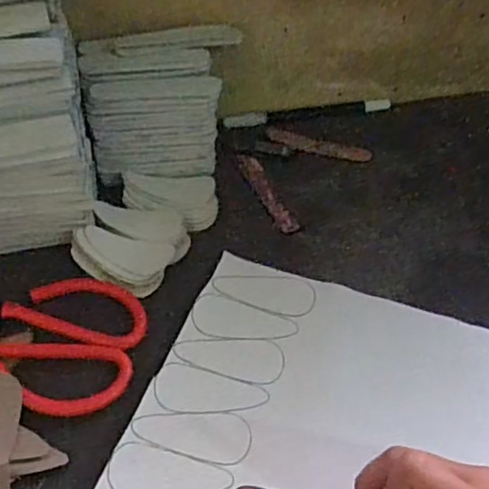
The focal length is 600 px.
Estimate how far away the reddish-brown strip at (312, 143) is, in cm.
50.0
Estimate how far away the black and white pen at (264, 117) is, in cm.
51.7
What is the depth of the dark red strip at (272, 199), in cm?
47.3
